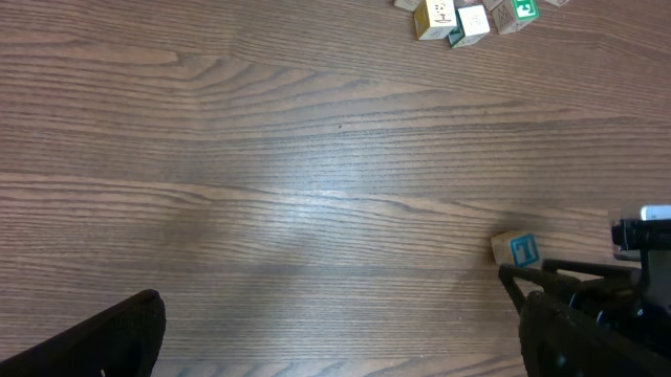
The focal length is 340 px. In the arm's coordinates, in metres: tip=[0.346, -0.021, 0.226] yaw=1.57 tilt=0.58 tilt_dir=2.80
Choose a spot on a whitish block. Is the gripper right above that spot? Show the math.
Whitish block: at (436, 27)
Spot straight below the gripper: (281, 245)
Error right in the picture ≈ 0.147 m
Error up in the picture ≈ 0.220 m
Picture right, in the arm's axes = (cos(yaw), sin(yaw)) = (cos(1.57), sin(1.57)) = (0.001, 1.000)
Picture up, in the arm's axes = (-sin(yaw), cos(yaw)) = (-1.000, 0.001)
Move = error right · picture right + error up · picture up = 0.147 · (0.001, 1.000) + 0.220 · (-1.000, 0.001) = (-0.220, 0.147) m
New position = tip + move = (0.346, -0.021) + (-0.220, 0.147) = (0.126, 0.126) m
Distance to move = √((-0.220)² + 0.147²) = 0.265 m
Lined up (within 0.02 m)? 0.265 ≥ 0.02, so no
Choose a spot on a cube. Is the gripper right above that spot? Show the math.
Cube: at (472, 29)
Spot straight below the gripper: (281, 245)
Error right in the picture ≈ 0.185 m
Error up in the picture ≈ 0.222 m
Picture right, in the arm's axes = (cos(yaw), sin(yaw)) = (cos(1.57), sin(1.57)) = (0.001, 1.000)
Picture up, in the arm's axes = (-sin(yaw), cos(yaw)) = (-1.000, 0.001)
Move = error right · picture right + error up · picture up = 0.185 · (0.001, 1.000) + 0.222 · (-1.000, 0.001) = (-0.222, 0.185) m
New position = tip + move = (0.346, -0.021) + (-0.222, 0.185) = (0.124, 0.164) m
Distance to move = √((-0.222)² + 0.185²) = 0.289 m
Lined up (within 0.02 m)? 0.289 ≥ 0.02, so no
